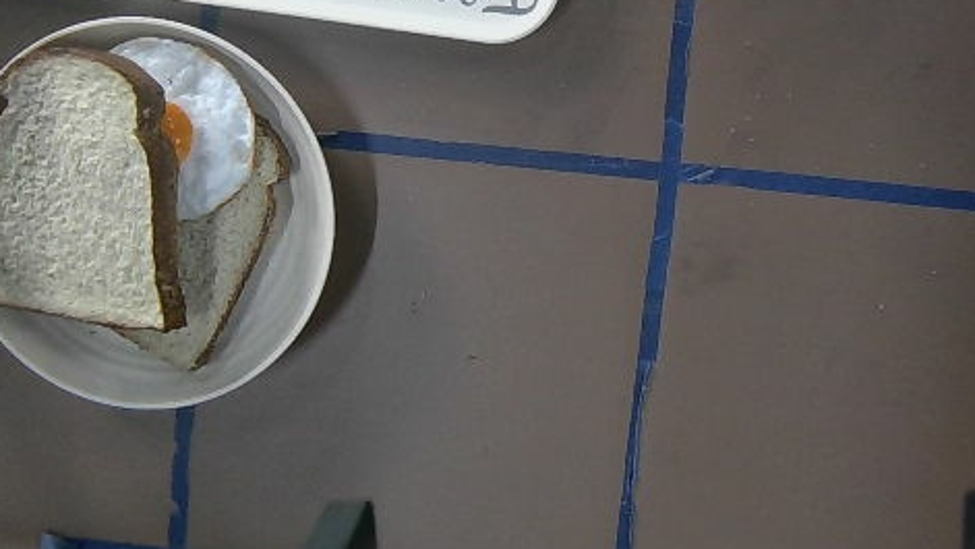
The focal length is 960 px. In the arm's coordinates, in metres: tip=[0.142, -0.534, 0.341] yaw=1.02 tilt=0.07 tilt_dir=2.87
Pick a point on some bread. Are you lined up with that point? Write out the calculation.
Bread: at (79, 168)
Spot straight below the gripper: (633, 258)
Error right in the image ≈ -0.269 m
Error up in the image ≈ 0.053 m
Image right, in the arm's axes = (cos(yaw), sin(yaw)) = (cos(1.02), sin(1.02)) = (0.523, 0.852)
Image up, in the arm's axes = (-sin(yaw), cos(yaw)) = (-0.852, 0.523)
Move = error right * image right + error up * image up = -0.269 * (0.523, 0.852) + 0.053 * (-0.852, 0.523) = (-0.186, -0.201) m
New position = tip + move = (0.142, -0.534) + (-0.186, -0.201) = (-0.044, -0.735) m
Length of the move = sqrt((-0.186)^2 + (-0.201)^2) = 0.274 m
Lined up (within 0.02 m)? 0.274 >= 0.02, so no
